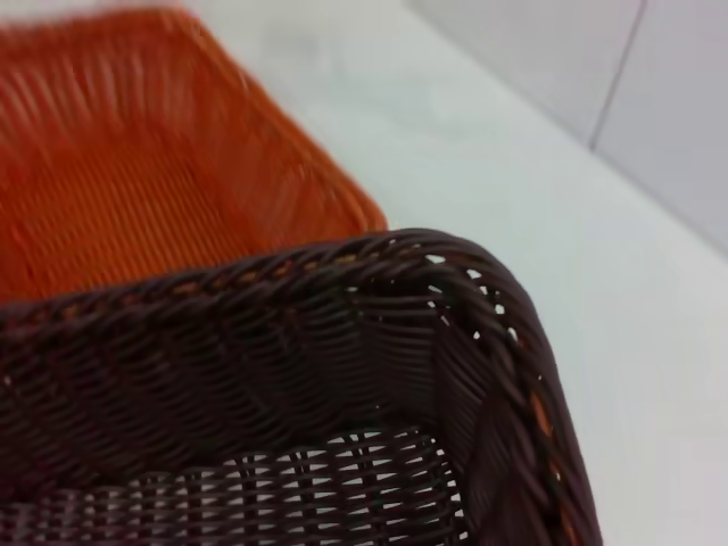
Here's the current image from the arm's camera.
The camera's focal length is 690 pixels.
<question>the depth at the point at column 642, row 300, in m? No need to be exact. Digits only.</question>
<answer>0.45</answer>
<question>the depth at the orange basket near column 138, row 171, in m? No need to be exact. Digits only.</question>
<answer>0.48</answer>
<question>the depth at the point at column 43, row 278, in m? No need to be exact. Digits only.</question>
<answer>0.41</answer>
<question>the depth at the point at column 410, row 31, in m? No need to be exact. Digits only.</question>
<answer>0.69</answer>
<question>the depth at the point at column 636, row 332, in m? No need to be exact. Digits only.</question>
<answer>0.43</answer>
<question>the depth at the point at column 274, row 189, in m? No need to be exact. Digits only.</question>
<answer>0.43</answer>
